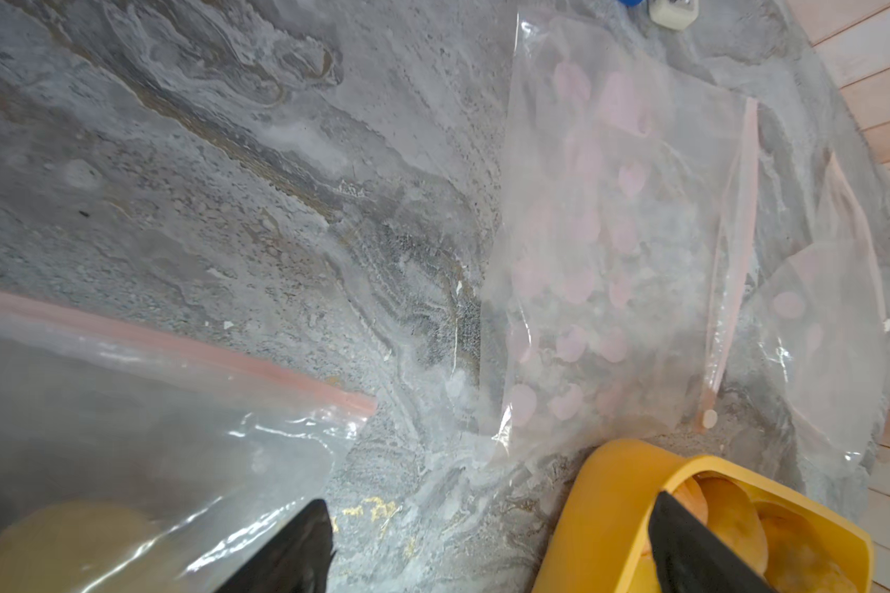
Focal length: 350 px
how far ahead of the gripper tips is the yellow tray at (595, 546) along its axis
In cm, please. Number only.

5.6

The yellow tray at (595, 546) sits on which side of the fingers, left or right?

right

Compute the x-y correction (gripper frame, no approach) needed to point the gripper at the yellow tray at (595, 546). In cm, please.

right: 5.8; down: 10.8

